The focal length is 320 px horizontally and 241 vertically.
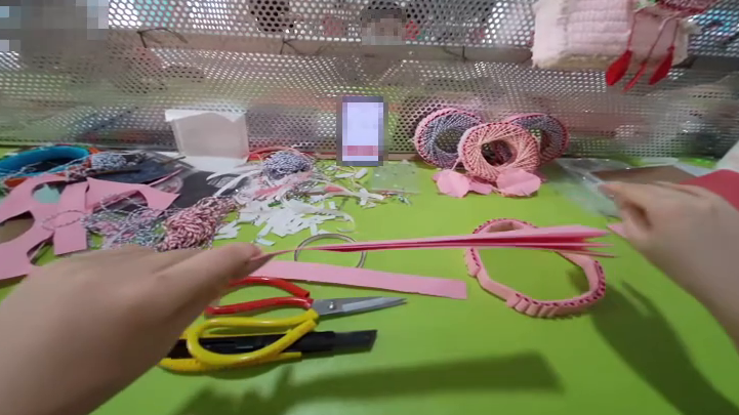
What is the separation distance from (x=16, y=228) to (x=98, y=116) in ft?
1.452

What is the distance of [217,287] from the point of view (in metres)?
0.159

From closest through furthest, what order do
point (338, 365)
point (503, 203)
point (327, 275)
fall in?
point (338, 365) < point (327, 275) < point (503, 203)

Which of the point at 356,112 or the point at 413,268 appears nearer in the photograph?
the point at 413,268

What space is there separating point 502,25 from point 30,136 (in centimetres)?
89.2

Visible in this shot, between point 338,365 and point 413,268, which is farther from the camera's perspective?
point 413,268

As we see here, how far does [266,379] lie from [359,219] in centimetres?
24.3

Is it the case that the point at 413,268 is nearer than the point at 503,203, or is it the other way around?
the point at 413,268

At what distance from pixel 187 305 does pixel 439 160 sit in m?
0.520

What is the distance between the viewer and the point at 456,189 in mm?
538

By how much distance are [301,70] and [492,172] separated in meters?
0.821

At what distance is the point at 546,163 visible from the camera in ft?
2.019

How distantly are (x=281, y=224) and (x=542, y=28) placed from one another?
1.659 feet

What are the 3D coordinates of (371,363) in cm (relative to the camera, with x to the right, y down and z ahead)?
(0.1, 17.0, 31.7)

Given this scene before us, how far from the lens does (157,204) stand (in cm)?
47.0

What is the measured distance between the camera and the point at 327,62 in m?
0.988

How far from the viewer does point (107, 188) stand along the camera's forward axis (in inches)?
18.34

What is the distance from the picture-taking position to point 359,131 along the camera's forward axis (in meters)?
0.553

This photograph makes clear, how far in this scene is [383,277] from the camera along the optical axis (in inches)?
15.51

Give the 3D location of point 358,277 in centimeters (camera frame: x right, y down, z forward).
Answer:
(-1.3, 9.9, 38.8)

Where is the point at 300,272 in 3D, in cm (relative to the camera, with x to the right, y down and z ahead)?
(-7.7, 9.2, 38.4)

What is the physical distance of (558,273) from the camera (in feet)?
1.390

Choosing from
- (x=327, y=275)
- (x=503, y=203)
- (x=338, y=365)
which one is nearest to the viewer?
(x=338, y=365)
